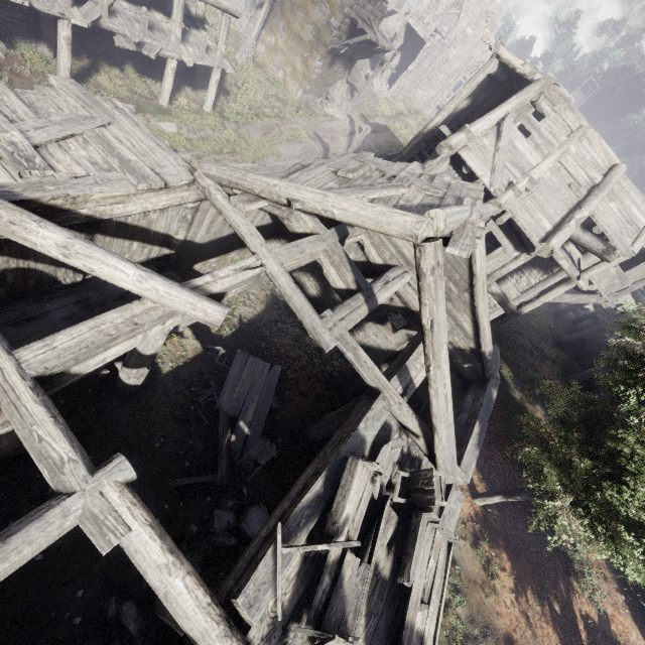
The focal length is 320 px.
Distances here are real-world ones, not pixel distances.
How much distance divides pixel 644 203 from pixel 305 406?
15.4 m

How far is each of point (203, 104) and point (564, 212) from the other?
1900 cm

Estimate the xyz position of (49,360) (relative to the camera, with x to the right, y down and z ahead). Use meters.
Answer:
(-3.41, 0.47, 4.03)

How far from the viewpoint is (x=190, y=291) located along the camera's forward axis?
5.23 m

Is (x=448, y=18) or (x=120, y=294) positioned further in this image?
(x=448, y=18)

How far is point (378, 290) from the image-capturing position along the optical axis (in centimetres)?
889

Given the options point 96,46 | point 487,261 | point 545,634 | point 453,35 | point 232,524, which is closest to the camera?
point 232,524

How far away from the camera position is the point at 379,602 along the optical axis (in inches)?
196

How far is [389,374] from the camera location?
8.06 m

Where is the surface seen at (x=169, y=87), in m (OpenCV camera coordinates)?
(-7.40, -11.40, 15.62)

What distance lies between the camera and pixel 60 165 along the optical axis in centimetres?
535

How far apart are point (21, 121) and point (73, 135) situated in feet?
2.31

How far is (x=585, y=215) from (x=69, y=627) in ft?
57.2

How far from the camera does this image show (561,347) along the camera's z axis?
894 inches

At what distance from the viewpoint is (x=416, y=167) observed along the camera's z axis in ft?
28.2

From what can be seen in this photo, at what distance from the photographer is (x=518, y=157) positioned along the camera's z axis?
11562 millimetres

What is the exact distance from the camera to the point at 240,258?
13.2m

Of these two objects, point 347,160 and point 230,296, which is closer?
point 230,296

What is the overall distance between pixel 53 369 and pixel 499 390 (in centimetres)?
1771

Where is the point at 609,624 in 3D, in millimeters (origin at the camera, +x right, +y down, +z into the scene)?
(9148, 9630, 10289)

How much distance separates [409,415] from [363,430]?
1490 mm

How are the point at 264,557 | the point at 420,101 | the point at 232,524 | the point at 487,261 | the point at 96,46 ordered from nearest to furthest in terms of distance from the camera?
the point at 264,557, the point at 232,524, the point at 487,261, the point at 96,46, the point at 420,101
